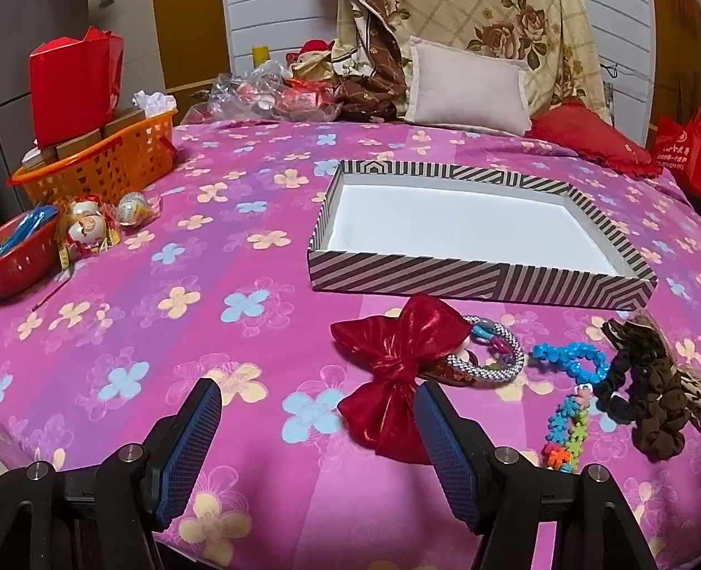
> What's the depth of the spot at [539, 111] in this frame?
I'd say 95.2 cm.
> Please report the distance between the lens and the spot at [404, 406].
17.0 cm or so.
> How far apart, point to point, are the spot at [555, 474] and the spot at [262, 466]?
I'd say 14.2 cm.
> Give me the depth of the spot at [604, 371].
Maybe 19.2 cm.
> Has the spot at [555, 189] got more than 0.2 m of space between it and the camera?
Yep.
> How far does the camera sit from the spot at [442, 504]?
Looks like 14.2 cm.
